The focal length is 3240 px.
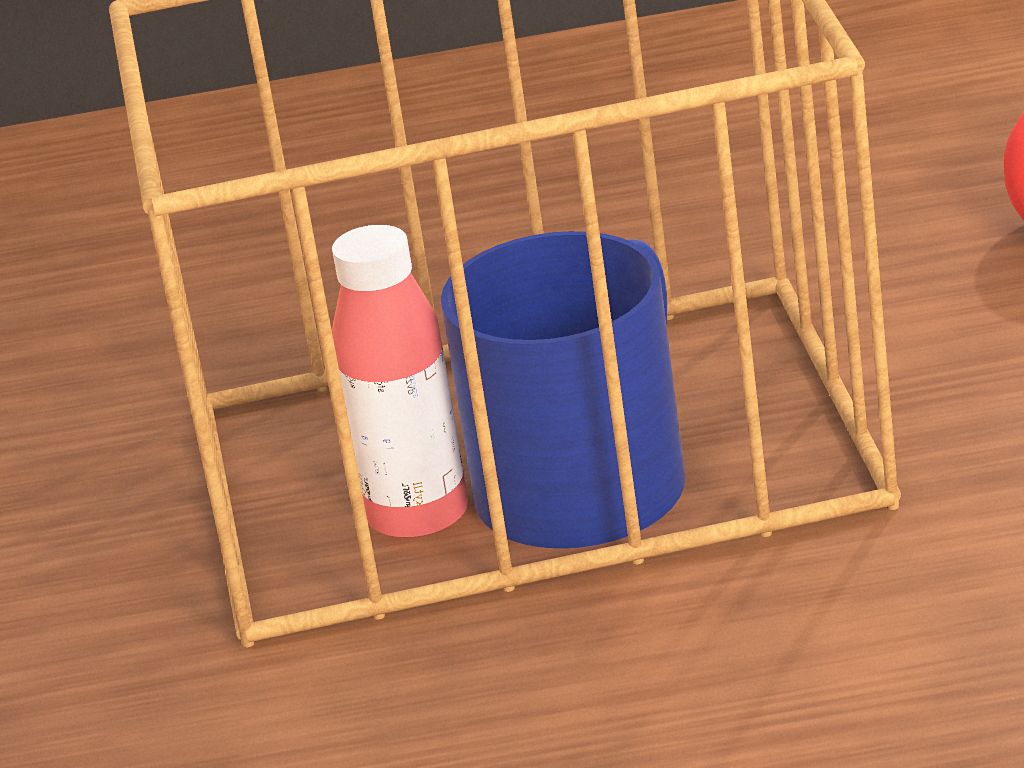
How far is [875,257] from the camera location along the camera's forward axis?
1.240m

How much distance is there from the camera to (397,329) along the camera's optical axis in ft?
4.208

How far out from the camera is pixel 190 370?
121.2cm

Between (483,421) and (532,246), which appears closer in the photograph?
(483,421)

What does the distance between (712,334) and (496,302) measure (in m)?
0.138

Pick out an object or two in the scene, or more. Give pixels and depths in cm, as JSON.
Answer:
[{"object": "mug", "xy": [567, 387], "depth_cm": 126.7}]

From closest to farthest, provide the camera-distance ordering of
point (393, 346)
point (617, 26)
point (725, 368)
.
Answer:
point (393, 346) → point (725, 368) → point (617, 26)

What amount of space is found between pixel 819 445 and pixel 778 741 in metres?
0.197

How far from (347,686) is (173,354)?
0.284 m

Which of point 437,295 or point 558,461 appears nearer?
point 558,461

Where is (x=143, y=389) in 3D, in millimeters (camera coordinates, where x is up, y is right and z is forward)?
(-2, -166, 1459)

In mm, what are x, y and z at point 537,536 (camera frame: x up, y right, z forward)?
(-62, 10, 1308)

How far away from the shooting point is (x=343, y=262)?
4.180 feet

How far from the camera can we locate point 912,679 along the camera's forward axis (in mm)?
1205

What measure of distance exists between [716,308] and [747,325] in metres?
0.208

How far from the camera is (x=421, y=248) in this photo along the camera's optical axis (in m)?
1.410

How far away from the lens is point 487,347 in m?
1.267

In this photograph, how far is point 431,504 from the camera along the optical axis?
1.323 meters
